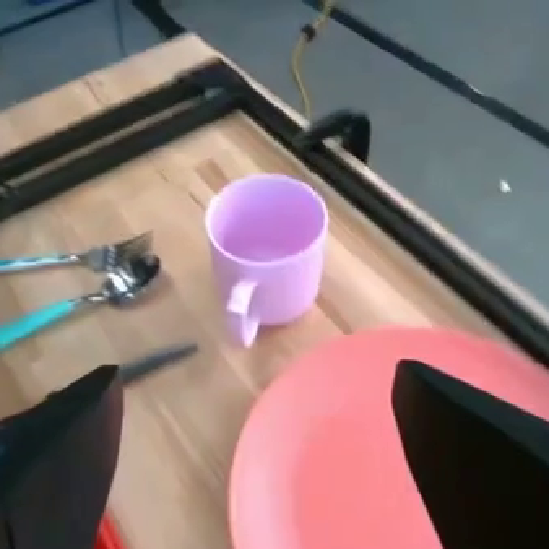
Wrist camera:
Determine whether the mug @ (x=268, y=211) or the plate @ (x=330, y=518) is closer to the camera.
the plate

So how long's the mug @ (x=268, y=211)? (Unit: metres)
0.111 m

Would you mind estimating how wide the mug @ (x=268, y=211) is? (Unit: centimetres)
7.8 cm

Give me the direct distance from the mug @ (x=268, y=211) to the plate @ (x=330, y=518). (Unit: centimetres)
22.2 cm

